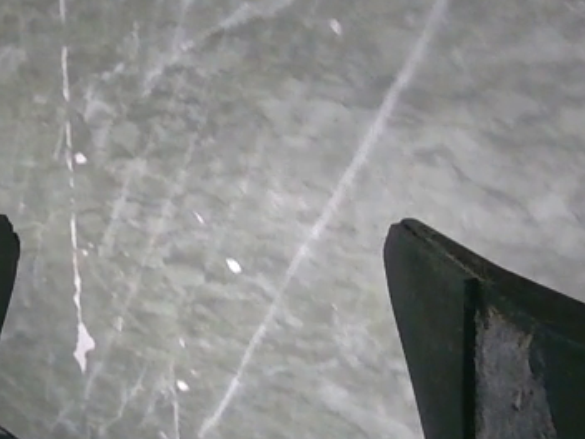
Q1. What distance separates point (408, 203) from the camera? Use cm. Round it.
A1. 27 centimeters

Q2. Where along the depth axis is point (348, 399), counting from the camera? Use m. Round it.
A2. 0.32 meters

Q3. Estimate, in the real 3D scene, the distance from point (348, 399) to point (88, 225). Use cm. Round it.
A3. 17 centimeters

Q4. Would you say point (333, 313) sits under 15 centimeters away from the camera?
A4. no

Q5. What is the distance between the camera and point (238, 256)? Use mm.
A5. 326 millimeters

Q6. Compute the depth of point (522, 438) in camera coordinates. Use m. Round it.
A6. 0.09 meters

